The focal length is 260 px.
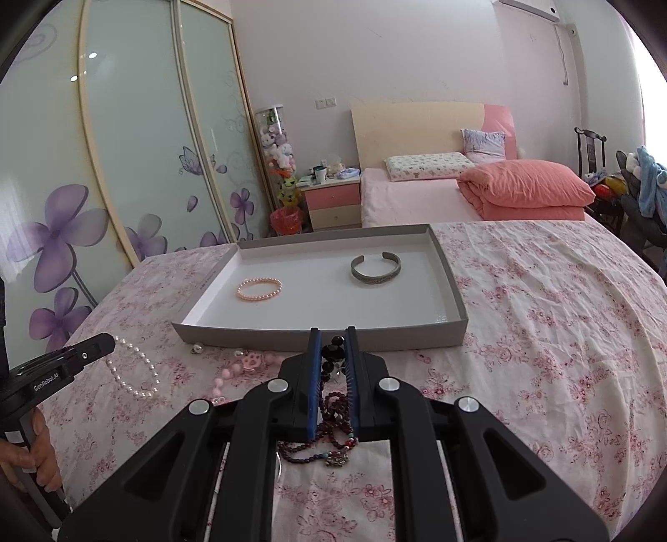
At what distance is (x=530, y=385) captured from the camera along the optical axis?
0.514ft

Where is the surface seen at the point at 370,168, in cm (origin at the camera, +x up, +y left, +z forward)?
(86.5, -32.0, 204.0)

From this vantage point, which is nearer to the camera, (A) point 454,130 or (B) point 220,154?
(B) point 220,154

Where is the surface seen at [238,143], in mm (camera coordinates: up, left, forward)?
(1008, 751, 1767)

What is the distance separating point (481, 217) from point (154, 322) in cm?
130.2

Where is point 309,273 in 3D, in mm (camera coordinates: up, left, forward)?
(-4, 33, 363)

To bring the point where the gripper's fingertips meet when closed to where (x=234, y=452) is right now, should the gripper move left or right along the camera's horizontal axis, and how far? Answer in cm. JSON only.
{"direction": "left", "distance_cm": 2.4}

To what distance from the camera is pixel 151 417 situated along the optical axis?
188 mm

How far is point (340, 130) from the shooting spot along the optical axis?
6.461 ft

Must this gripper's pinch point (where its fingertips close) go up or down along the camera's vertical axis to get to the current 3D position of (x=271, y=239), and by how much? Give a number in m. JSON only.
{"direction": "up", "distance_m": 0.088}

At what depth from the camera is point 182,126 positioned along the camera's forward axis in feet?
3.748

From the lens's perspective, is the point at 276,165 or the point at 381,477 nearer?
the point at 381,477

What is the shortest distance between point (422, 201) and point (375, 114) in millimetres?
1026

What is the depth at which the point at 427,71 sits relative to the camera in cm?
156.9

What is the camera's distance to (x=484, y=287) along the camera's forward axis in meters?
0.275

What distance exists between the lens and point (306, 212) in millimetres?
2168

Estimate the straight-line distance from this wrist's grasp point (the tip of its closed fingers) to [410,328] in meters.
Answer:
0.101

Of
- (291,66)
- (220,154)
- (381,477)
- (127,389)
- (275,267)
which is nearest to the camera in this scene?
(381,477)

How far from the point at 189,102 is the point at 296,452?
5.711 feet

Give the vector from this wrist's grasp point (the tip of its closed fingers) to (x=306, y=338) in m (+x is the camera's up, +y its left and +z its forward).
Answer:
(-0.026, 0.026, 0.101)

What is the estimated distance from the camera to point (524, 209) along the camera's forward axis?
915 millimetres

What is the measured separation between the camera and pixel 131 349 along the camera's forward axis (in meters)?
0.281

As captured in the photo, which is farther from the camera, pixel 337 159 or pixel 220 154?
pixel 337 159

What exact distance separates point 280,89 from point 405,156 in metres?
1.232

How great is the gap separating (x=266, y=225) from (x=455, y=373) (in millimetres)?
2226

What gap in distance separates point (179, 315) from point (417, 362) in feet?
0.916

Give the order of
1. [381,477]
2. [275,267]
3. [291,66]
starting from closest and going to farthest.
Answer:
[381,477]
[275,267]
[291,66]
